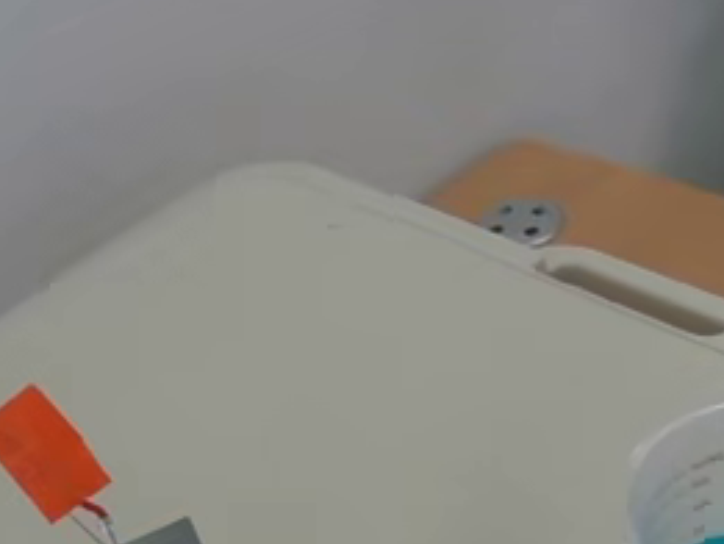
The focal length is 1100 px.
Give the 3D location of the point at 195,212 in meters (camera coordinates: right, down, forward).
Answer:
(-0.104, -0.037, 0.686)

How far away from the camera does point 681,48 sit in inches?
49.21

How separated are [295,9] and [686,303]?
417 millimetres

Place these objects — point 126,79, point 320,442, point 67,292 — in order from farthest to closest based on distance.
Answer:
point 126,79
point 67,292
point 320,442

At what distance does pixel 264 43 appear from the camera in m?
0.843

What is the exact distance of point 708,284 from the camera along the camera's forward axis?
0.895m

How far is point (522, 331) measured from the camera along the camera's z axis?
54.2cm

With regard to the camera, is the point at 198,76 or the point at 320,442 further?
the point at 198,76

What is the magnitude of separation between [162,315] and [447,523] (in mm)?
227

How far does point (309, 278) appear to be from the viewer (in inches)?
23.88

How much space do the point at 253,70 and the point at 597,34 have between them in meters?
0.428

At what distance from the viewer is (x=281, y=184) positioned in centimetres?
69.2

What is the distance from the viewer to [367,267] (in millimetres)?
607

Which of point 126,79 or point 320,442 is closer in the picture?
point 320,442

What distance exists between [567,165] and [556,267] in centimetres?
50.1

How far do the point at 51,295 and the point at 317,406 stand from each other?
0.681ft

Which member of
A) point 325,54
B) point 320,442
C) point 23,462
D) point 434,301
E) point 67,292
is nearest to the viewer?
point 23,462

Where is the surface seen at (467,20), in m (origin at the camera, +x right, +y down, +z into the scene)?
(0.086, -0.211, 0.992)

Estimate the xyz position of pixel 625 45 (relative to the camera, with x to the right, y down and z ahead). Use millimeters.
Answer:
(259, -221, 1176)

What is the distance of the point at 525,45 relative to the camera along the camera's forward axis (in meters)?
1.063

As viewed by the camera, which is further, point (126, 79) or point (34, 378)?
point (126, 79)

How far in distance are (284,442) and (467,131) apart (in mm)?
593

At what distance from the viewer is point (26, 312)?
0.629m
